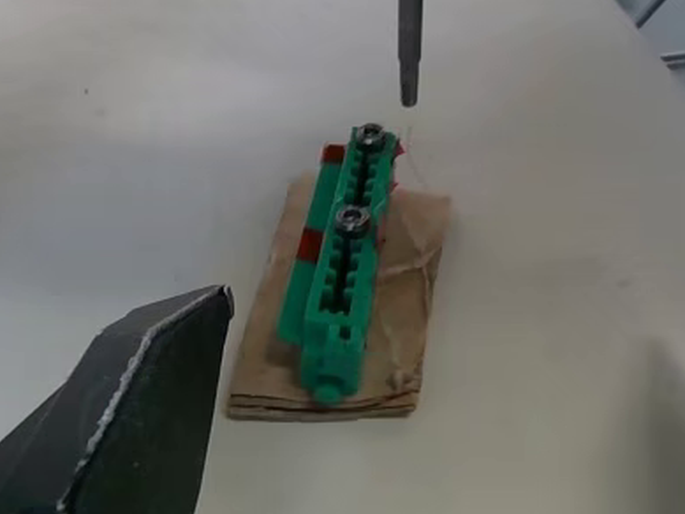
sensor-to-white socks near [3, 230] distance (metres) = No white socks in view.
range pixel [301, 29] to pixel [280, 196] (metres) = 0.060
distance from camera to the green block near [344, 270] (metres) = 0.102
